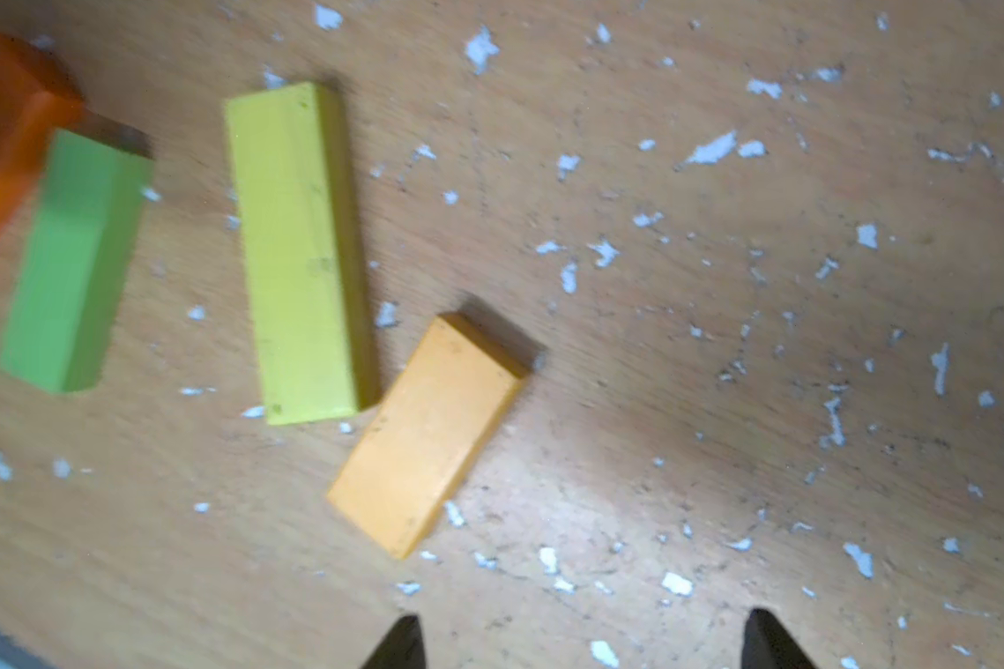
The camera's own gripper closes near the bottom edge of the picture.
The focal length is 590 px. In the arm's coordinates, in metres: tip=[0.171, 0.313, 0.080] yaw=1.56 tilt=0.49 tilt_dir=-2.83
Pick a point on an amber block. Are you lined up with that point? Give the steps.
Amber block: at (427, 434)
Where the gripper would land: (612, 500)
Offset right in the picture ≈ -0.049 m
Offset up in the picture ≈ 0.018 m
Picture right, in the arm's axes = (cos(yaw), sin(yaw)) = (cos(1.56), sin(1.56)) = (0.011, 1.000)
Picture up, in the arm's axes = (-sin(yaw), cos(yaw)) = (-1.000, 0.011)
Move = offset right * picture right + offset up * picture up = -0.049 * (0.011, 1.000) + 0.018 * (-1.000, 0.011) = (-0.019, -0.049) m
New position = tip + move = (0.171, 0.313) + (-0.019, -0.049) = (0.152, 0.264) m
Distance to move = sqrt((-0.019)^2 + (-0.049)^2) = 0.053 m
Lined up (within 0.02 m)? 0.053 >= 0.02, so no
